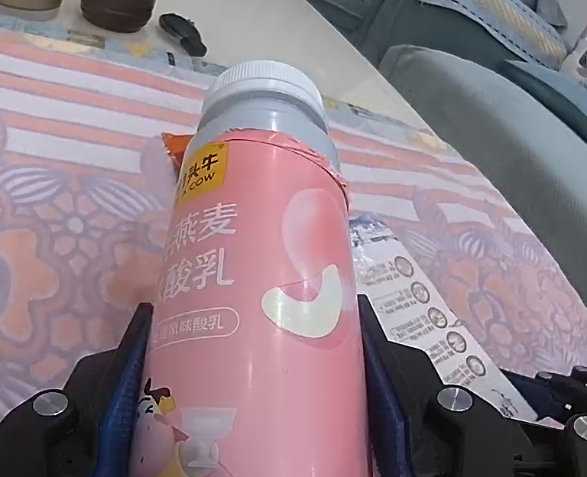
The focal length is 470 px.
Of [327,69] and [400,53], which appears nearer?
[327,69]

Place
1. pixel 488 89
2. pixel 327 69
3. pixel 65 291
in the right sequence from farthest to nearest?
pixel 488 89 → pixel 327 69 → pixel 65 291

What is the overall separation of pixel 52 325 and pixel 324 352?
108mm

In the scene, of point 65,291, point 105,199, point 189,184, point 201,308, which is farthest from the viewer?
point 105,199

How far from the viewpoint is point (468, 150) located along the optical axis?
2.883ft

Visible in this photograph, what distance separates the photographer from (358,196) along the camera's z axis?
12.61 inches

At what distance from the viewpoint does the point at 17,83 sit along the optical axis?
0.753ft

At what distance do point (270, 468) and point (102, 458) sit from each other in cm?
2.8

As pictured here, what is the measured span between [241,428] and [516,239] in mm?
387

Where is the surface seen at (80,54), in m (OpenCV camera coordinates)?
(-0.148, -0.127, 0.287)

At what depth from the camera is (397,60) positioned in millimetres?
1069

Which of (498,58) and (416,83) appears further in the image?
(498,58)

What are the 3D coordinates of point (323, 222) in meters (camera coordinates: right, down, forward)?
(0.007, -0.004, 0.109)

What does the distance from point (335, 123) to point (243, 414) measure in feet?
1.138

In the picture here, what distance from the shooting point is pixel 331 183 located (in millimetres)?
120

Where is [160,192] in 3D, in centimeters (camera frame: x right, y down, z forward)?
(-6.6, -2.3, 22.7)

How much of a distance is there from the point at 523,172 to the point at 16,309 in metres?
0.818

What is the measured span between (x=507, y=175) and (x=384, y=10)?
600mm

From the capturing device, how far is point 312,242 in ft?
0.337

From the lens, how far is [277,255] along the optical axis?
9.7cm

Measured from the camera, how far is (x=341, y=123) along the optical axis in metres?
0.405

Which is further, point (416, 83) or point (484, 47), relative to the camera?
point (484, 47)

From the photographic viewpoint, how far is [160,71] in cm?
32.5
